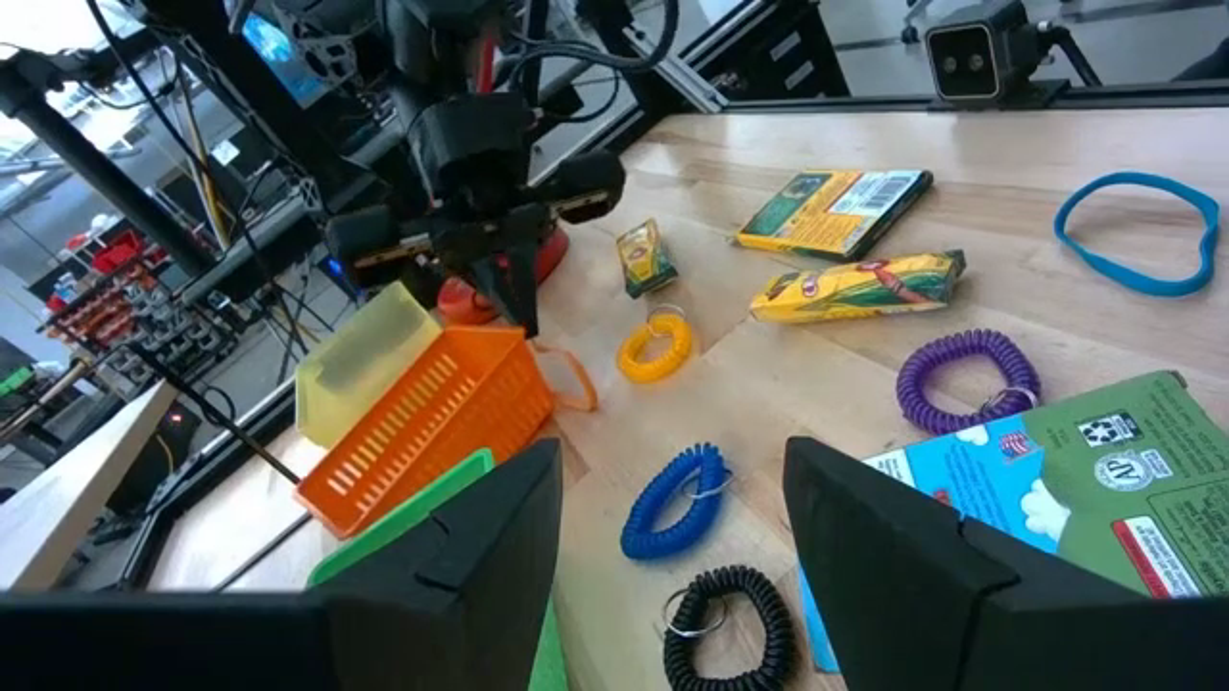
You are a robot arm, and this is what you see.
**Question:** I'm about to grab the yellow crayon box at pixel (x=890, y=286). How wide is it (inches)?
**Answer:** Approx. 1.0 inches.

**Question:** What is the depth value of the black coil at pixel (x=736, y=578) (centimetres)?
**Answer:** Approx. 22.8 centimetres.

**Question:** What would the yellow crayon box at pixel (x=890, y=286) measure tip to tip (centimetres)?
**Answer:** Approx. 9.5 centimetres.

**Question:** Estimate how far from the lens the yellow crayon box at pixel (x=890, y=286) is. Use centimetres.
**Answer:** Approx. 27.6 centimetres.

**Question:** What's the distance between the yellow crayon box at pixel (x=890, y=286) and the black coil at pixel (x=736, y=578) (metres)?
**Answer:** Approx. 0.145 metres.

